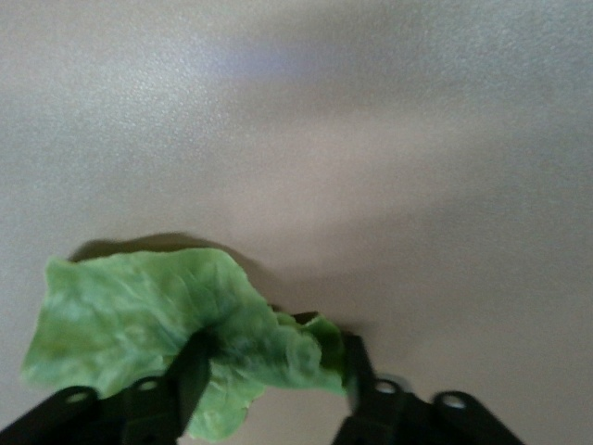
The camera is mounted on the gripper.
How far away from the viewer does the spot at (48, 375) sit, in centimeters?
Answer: 14.4 cm
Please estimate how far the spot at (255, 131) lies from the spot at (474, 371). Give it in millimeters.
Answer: 137 mm
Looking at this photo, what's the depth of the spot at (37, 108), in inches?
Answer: 4.8 in
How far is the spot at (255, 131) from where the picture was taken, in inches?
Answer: 4.8 in
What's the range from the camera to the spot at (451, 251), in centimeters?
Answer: 13.6 cm
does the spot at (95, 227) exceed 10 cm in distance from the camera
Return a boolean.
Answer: true
